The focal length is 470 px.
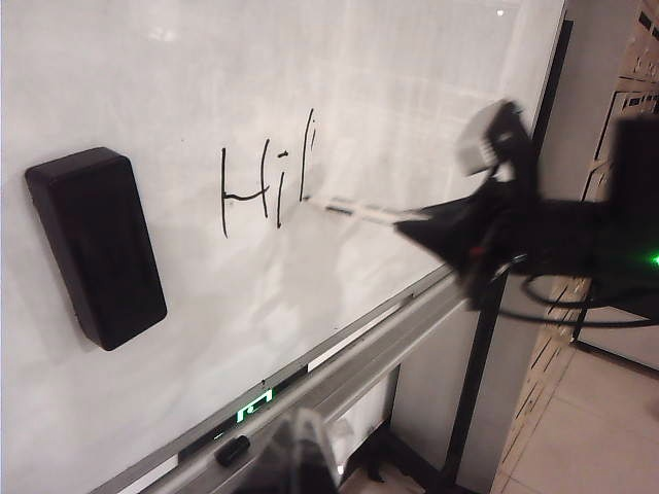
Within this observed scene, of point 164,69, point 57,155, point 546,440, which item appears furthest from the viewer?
point 546,440

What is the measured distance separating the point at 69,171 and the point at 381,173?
373mm

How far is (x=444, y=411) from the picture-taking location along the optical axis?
5.020 ft

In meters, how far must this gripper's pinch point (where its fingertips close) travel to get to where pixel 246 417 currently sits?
0.448

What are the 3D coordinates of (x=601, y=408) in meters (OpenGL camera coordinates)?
(1.190, -0.722, -2.120)

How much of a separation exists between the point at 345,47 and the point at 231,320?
10.78 inches

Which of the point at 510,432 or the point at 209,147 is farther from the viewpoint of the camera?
the point at 510,432

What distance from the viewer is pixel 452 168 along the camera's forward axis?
2.401 feet

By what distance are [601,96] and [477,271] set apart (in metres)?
0.800

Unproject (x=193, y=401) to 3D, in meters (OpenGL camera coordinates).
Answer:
(-0.135, -0.144, -0.438)

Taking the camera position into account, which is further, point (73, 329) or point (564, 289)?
point (564, 289)

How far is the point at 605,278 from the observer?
32.2cm

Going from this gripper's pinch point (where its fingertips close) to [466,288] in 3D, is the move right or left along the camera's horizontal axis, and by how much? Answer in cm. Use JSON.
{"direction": "right", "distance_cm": 10.1}

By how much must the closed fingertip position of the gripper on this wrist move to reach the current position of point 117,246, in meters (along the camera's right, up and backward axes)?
(-0.126, 0.039, -0.194)

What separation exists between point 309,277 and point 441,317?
328mm

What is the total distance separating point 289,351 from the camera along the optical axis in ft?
1.785

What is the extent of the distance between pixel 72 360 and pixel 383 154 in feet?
1.245

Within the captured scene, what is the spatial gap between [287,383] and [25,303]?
0.330 meters

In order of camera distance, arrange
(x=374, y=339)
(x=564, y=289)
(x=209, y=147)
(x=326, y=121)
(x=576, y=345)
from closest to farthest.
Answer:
(x=209, y=147)
(x=326, y=121)
(x=374, y=339)
(x=564, y=289)
(x=576, y=345)

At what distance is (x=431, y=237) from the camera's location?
38.3cm

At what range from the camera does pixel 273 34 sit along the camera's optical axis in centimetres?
35.9

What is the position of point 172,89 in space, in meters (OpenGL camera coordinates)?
(-0.109, 0.105, -0.309)

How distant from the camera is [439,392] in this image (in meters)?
1.523

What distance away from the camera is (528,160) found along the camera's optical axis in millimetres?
316

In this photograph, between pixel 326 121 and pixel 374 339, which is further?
pixel 374 339

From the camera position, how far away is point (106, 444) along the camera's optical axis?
0.373 metres

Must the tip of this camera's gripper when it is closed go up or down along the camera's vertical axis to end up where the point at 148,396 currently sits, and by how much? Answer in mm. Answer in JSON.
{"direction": "down", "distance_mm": 86}
